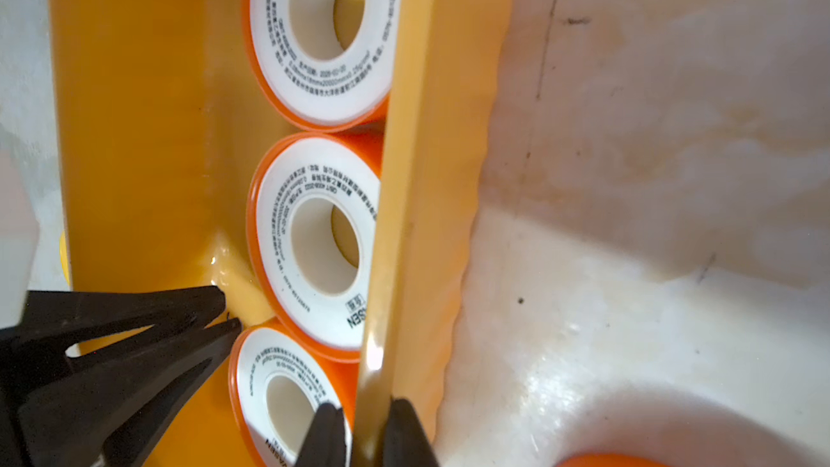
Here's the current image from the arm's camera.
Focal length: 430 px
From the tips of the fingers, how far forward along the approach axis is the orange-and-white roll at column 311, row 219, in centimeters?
Roughly 7.0 centimeters

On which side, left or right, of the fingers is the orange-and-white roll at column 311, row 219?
Left

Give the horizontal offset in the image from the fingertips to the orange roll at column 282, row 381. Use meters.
Left by 0.034 meters

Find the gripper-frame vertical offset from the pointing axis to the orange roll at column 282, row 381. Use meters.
Down by 0.056 meters

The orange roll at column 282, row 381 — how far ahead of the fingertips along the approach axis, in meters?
Roughly 0.058 meters

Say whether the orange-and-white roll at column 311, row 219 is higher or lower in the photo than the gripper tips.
Higher

